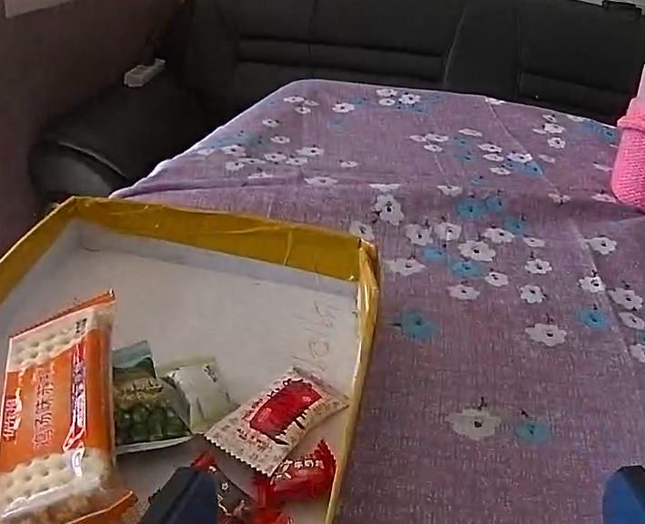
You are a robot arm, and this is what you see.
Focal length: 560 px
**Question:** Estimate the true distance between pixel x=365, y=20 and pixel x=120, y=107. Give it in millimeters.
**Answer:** 699

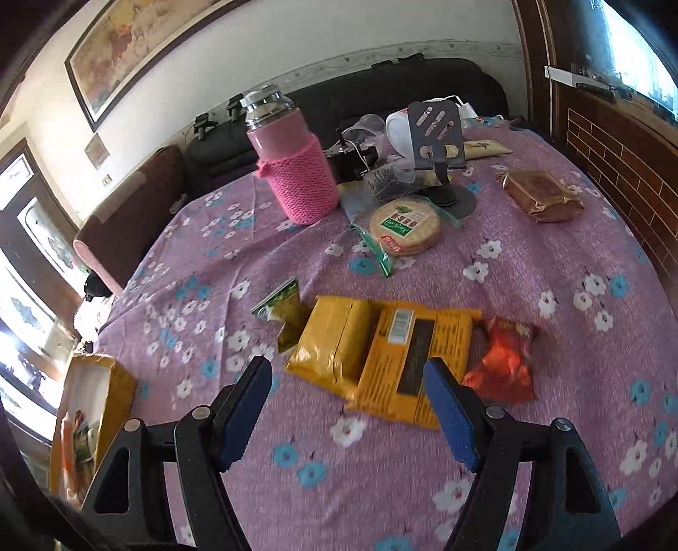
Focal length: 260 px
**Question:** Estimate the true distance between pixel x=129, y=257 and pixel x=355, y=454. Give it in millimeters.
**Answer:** 1519

